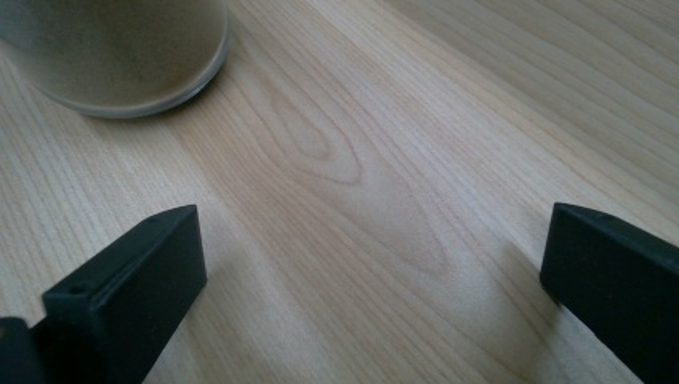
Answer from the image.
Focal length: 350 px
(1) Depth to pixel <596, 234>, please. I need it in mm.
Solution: Estimated at 79 mm.
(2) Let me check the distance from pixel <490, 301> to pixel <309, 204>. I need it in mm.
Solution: Somewhere around 78 mm.
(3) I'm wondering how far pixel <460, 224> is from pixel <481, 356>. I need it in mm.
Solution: About 48 mm apart.
